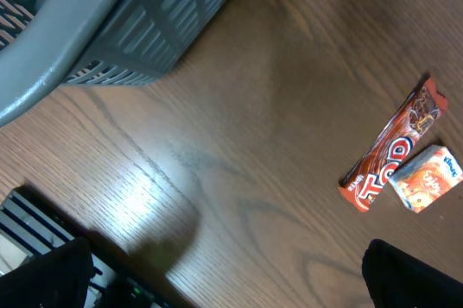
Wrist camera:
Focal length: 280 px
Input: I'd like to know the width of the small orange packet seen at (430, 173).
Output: around 5.3 cm
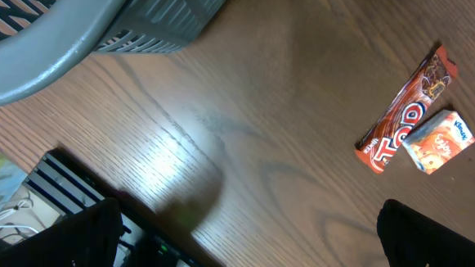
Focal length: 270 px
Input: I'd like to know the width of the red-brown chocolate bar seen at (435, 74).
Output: around 4.1 cm
